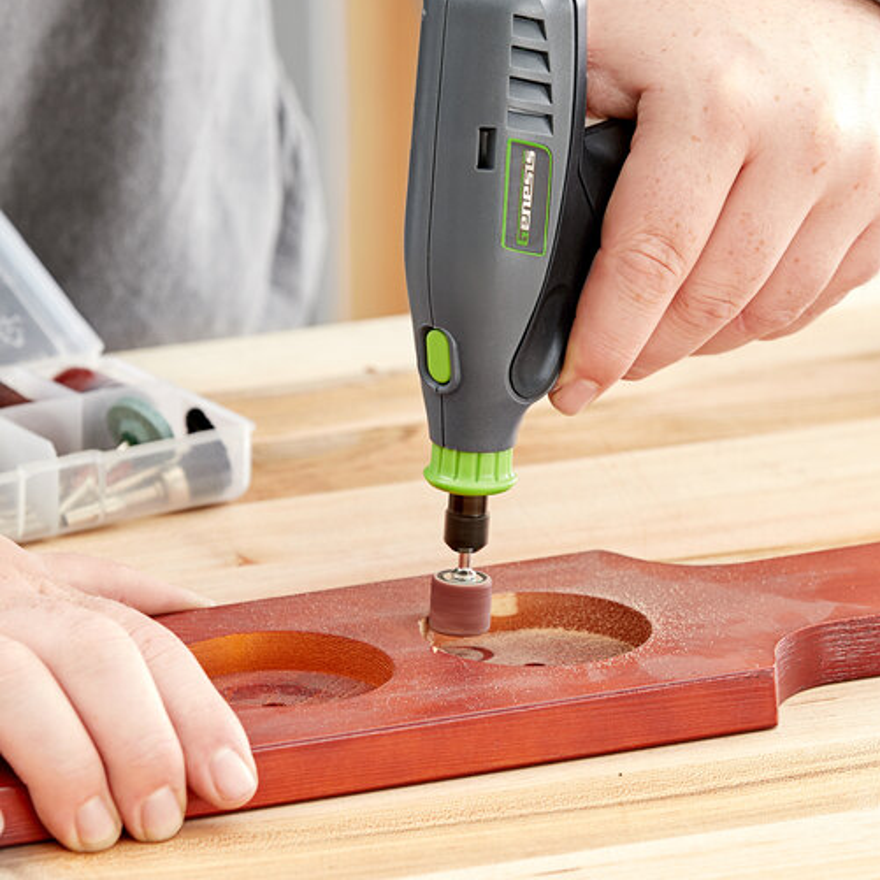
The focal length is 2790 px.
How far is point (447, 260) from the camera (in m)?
0.651
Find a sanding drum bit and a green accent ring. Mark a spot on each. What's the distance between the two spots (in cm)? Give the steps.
Sanding drum bit: pixel (462, 580), depth ≈ 68.5 cm
Green accent ring: pixel (471, 471), depth ≈ 67.7 cm
Difference across the image ≈ 2.7 cm
Depth difference = 68.5 - 67.7 = 0.8 cm
Distance = sqrt(difference across the image^2 + depth difference^2) = sqrt(2.7^2 + 0.8^2) = 2.8 cm
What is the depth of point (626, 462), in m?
0.814
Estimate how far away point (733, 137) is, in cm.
66.8
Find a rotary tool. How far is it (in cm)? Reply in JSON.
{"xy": [499, 229], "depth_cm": 64.9}
